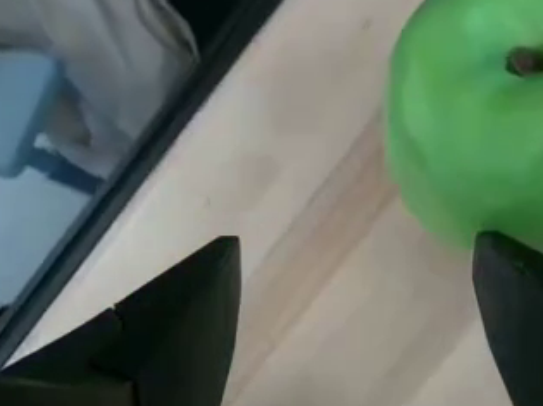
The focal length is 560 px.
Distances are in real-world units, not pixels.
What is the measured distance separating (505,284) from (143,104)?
0.444m

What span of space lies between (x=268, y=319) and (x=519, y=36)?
4.96 inches

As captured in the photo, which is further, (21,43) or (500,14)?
(21,43)

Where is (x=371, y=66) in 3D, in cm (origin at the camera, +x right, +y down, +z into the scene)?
(3.7, -5.0, 20.1)

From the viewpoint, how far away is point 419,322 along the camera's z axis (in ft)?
0.554

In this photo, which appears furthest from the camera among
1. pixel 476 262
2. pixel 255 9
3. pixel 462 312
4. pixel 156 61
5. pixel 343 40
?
pixel 156 61

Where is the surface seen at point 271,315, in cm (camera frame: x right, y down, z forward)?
(0.0, 3.8, 19.6)

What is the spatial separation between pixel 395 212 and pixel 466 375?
54mm

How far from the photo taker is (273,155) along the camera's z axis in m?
0.214

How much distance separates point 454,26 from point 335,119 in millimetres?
92

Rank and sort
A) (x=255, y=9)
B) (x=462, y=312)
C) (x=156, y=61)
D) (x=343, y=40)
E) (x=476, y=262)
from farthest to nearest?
1. (x=156, y=61)
2. (x=255, y=9)
3. (x=343, y=40)
4. (x=462, y=312)
5. (x=476, y=262)

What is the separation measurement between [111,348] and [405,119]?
0.078 m

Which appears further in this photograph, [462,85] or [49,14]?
[49,14]

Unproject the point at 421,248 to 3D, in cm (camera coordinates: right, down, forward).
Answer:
(4.7, 1.4, 17.5)

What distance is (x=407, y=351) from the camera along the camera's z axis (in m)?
0.169

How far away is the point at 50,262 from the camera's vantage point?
261mm

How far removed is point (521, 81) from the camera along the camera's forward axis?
10.5 cm

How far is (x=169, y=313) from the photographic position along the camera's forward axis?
0.076 meters

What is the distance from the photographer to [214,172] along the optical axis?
226 mm

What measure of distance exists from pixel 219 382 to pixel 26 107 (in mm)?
384

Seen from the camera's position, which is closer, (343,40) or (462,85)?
(462,85)

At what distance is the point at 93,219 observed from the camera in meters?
0.254

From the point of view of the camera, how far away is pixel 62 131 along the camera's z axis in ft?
1.908
